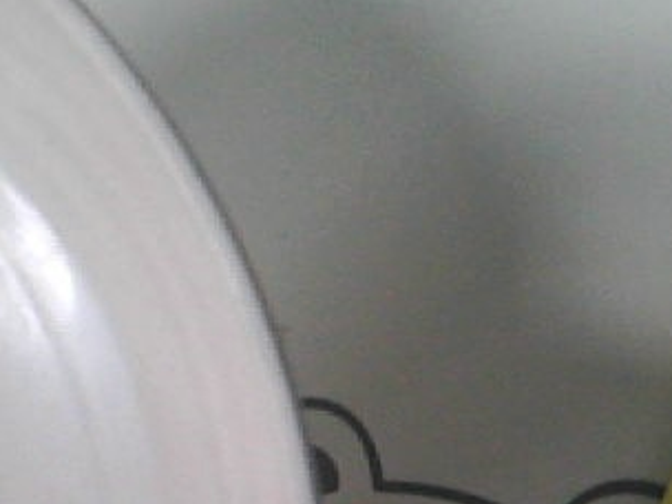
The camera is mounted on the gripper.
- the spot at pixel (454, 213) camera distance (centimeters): 23.0
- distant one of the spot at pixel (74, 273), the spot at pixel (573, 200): spot at pixel (573, 200)
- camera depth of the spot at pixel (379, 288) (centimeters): 23.0
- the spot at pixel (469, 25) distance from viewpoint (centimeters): 24.0
